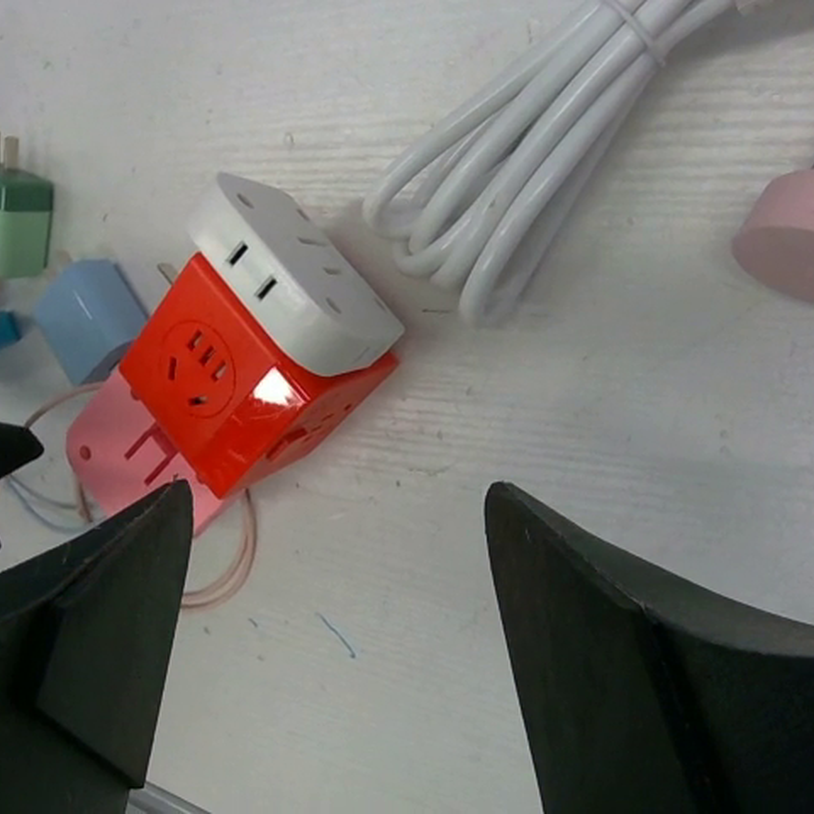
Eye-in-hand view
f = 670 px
Operator: If y grows downward from the top of the photo, does the pink plug near (806, 238) have a smaller y than the red cube socket near (233, 387)? Format: JSON
Robot: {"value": "yes"}
Operator: If the white plug block near (294, 277) is to end up where the pink plug near (806, 238) is now, must it go left or right in the camera view? Format: JSON
Robot: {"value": "right"}
Operator: To move the pink plug near (806, 238) farther from the middle of the picture, which way would it have to go, left or right? Format: JSON
Robot: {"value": "right"}
Operator: Discarding the one that sits lower in the picture, which of the pink plug near (806, 238) or the red cube socket near (233, 387) is kept? Format: JSON
Robot: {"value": "the pink plug"}
Operator: Which half of the photo would you search to find the red cube socket near (233, 387), left or right? Format: JSON
Robot: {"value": "left"}
